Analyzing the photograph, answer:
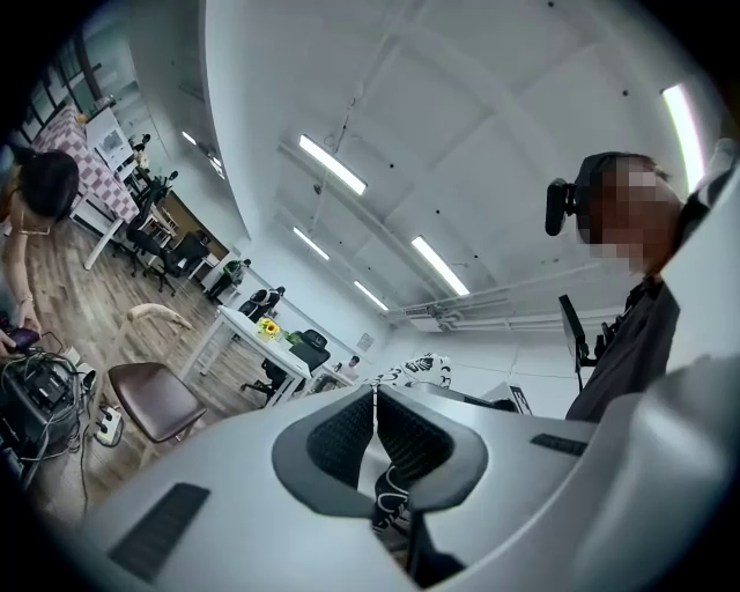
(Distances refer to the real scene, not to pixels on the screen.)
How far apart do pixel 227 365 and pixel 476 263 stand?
4673 mm

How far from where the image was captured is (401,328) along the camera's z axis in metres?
6.364

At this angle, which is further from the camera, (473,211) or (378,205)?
(378,205)

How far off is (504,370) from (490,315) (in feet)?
4.060

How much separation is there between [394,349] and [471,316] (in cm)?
286.2

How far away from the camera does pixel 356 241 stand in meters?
4.701

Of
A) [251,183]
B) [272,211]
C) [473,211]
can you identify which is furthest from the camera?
[272,211]

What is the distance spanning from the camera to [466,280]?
360.9cm

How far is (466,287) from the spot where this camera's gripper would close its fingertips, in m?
3.060

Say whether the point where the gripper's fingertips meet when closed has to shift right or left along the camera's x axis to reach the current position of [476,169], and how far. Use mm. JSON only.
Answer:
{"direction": "right", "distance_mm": 1539}

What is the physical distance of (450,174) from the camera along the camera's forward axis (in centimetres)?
226.2

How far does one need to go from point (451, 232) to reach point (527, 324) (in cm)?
209.4

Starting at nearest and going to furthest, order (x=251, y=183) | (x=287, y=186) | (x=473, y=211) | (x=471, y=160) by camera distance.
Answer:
(x=471, y=160) → (x=473, y=211) → (x=251, y=183) → (x=287, y=186)

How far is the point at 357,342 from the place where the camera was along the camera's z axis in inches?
233.30

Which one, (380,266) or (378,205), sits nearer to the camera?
(378,205)

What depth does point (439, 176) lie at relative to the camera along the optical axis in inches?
93.58

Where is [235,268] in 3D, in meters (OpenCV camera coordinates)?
(-3.918, -0.805, 4.249)

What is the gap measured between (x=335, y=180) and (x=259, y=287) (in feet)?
12.705

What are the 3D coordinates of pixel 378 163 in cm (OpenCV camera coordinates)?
(12.7, -240.5, 270.0)

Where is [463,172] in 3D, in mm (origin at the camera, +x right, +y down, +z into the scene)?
(1386, -1883, 2143)

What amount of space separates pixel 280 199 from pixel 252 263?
2224mm

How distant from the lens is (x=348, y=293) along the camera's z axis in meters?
6.097

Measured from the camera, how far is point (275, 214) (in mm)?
5344

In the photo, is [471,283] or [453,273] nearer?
[453,273]

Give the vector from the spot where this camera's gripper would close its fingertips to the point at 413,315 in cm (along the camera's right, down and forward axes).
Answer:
(114.8, 45.6, 463.0)

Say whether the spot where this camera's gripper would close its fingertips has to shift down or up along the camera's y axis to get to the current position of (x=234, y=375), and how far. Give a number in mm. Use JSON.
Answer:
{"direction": "down", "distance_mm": 1048}

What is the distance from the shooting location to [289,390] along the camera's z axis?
132.0 centimetres
